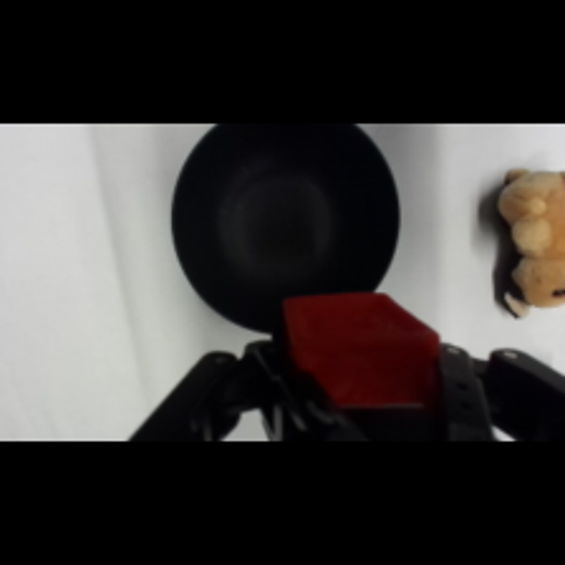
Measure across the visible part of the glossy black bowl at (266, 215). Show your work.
Actual size ≈ 17.0 cm
Opposite edges: (175, 228), (397, 228)
Size in pixels = 397 - 175 = 222 px
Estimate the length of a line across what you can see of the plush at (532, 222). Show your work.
Actual size ≈ 11.9 cm
Opposite edges: (532, 172), (532, 306)
Size in pixels = 306 - 172 = 134 px
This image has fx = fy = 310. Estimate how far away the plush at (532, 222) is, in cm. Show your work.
Depth = focal length · actual size / size in pixels = 310 · 11.9 / 134 = 27.5 cm
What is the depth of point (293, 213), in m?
0.282
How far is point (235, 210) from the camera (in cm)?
27.5
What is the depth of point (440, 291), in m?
0.312
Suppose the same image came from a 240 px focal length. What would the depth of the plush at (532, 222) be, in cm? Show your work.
Depth = focal length · actual size / size in pixels = 240 · 11.9 / 134 = 21.3 cm
